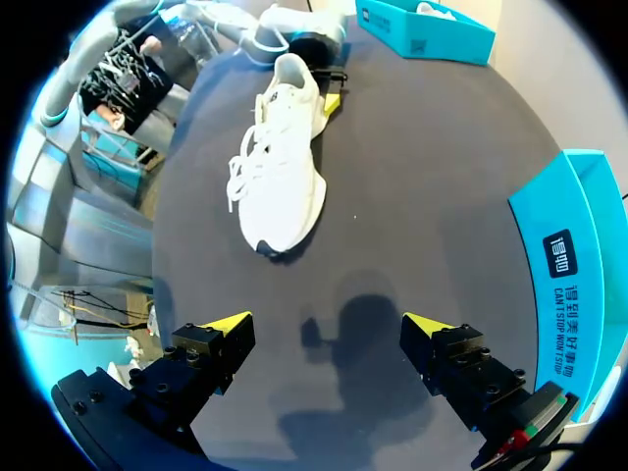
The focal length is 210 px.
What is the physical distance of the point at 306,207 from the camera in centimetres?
22.5

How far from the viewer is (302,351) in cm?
22.8

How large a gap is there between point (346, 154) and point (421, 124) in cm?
14.2

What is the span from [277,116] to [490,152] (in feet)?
1.103

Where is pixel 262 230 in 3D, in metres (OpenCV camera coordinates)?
(-0.073, -0.013, 0.222)

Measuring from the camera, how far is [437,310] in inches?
8.37

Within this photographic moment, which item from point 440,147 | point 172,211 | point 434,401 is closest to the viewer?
point 434,401

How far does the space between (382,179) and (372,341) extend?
0.681 ft

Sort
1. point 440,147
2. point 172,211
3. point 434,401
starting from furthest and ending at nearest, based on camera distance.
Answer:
point 172,211 → point 440,147 → point 434,401

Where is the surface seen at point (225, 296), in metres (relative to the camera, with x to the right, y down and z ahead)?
(-0.147, 0.079, 0.262)

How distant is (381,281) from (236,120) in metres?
0.410

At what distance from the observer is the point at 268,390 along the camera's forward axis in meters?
0.221

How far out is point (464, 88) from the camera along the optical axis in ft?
0.926

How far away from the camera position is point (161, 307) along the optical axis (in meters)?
0.280

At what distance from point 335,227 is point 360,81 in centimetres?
31.3

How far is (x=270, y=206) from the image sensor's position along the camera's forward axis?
22.0 cm

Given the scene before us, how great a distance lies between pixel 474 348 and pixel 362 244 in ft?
0.624

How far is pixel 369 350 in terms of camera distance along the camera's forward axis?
8.50 inches

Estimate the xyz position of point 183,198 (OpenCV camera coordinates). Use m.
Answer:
(-0.282, -0.083, 0.324)

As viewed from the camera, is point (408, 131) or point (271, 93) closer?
point (271, 93)

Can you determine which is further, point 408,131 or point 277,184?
point 408,131

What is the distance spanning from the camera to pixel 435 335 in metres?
0.072

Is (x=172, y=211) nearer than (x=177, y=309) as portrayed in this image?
No
